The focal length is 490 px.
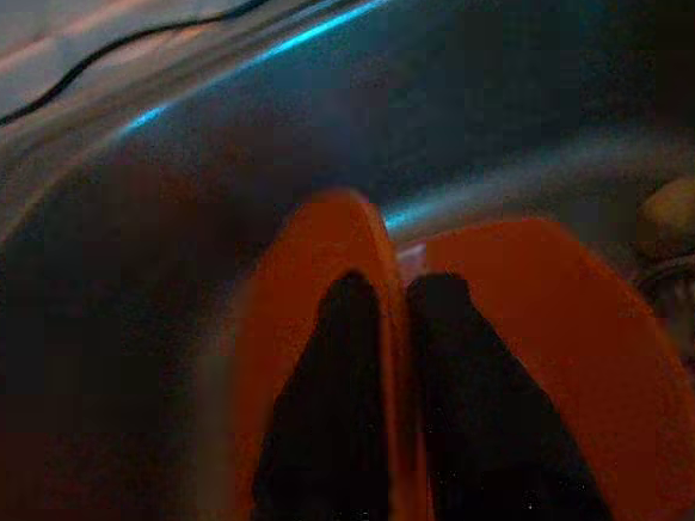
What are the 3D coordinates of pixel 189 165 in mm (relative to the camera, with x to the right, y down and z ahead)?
(-101, -60, 307)

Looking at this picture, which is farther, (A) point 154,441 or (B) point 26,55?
(B) point 26,55

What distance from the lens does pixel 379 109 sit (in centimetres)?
32.0

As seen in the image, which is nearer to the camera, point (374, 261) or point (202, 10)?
point (374, 261)

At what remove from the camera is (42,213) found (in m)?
0.26

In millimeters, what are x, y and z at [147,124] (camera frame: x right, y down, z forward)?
(-121, -81, 291)

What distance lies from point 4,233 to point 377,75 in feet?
0.75

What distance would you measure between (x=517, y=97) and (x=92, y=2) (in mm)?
301

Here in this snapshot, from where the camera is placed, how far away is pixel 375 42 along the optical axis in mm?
296

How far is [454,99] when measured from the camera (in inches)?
12.84

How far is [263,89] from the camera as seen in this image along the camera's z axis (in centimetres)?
29.8

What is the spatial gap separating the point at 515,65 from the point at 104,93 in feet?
0.91

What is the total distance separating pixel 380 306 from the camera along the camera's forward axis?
0.09 m

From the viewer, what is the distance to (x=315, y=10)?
29.1 centimetres

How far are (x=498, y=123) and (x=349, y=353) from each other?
0.31 metres

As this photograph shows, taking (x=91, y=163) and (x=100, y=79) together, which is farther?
(x=100, y=79)

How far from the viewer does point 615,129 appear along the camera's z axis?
1.137 feet

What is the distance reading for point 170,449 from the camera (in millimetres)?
285

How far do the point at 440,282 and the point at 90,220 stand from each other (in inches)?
10.02

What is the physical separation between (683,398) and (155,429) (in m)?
0.27

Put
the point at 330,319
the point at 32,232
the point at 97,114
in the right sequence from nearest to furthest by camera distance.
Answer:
the point at 330,319
the point at 32,232
the point at 97,114

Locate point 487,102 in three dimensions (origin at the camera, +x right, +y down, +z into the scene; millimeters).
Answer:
(96, -109, 331)

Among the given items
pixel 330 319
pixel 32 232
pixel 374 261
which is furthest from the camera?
pixel 32 232
